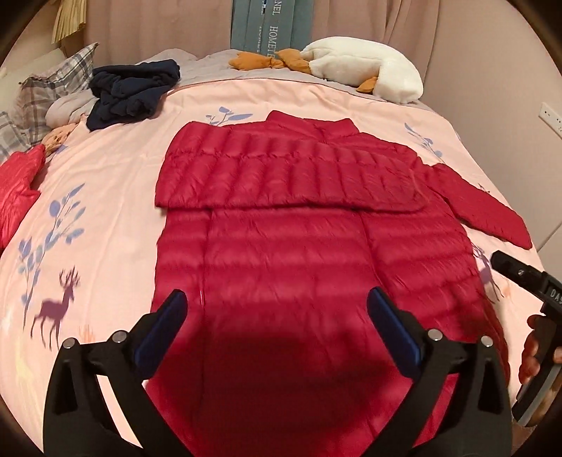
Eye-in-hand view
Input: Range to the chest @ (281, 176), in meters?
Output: Roughly 0.258 meters from the viewpoint.
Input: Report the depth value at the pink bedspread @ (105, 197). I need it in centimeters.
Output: It's about 26.7 centimeters away.
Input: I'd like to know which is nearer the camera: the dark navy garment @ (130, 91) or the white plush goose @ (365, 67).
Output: the dark navy garment
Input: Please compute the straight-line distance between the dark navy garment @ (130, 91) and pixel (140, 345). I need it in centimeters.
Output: Around 64.4 centimeters.
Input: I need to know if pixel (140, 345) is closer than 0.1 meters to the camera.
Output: yes
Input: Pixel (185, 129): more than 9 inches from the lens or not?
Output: yes
